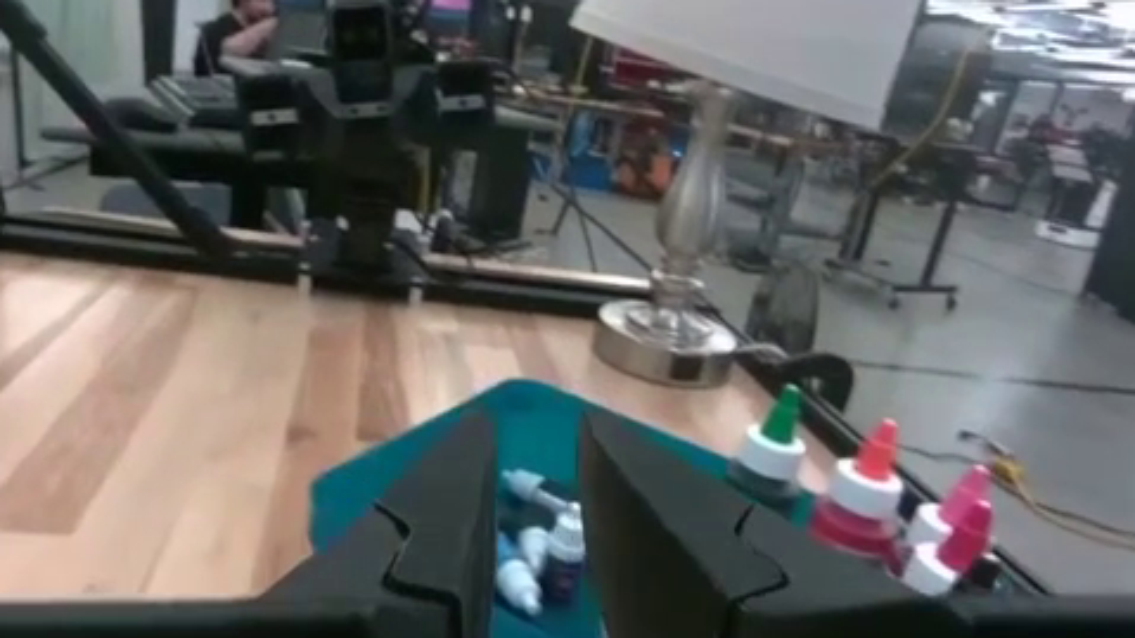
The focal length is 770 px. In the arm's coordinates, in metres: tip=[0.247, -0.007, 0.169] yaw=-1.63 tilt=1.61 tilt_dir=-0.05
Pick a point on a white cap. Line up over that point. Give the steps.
White cap: pixel (773, 456)
Where the gripper would land: below the picture
Offset right in the picture ≈ 0.151 m
Offset up in the picture ≈ 0.209 m
Picture right, in the arm's axes = (cos(yaw), sin(yaw)) = (cos(-1.63), sin(-1.63)) = (-0.059, -0.998)
Picture up, in the arm's axes = (-sin(yaw), cos(yaw)) = (0.998, -0.059)
Move = offset right × picture right + offset up × picture up = 0.151 × (-0.059, -0.998) + 0.209 × (0.998, -0.059) = (0.200, -0.163) m
Target = tip + move = (0.247, -0.007) + (0.200, -0.163) = (0.447, -0.170) m
Distance to move = √(0.200² + (-0.163)²) = 0.258 m
Lined up to begin with (within 0.02 m)? 0.258 ≥ 0.02, so no
